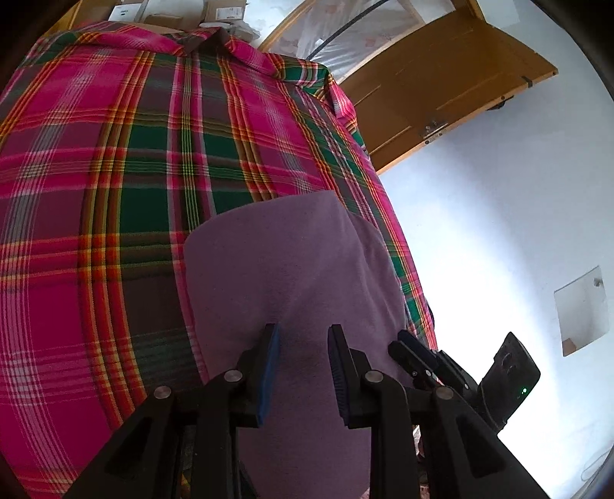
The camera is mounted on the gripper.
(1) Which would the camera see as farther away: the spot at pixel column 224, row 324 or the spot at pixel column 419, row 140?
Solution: spot at pixel column 419, row 140
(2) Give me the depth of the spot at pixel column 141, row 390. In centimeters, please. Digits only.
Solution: 9.7
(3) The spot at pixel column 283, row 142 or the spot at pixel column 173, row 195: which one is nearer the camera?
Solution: spot at pixel column 173, row 195
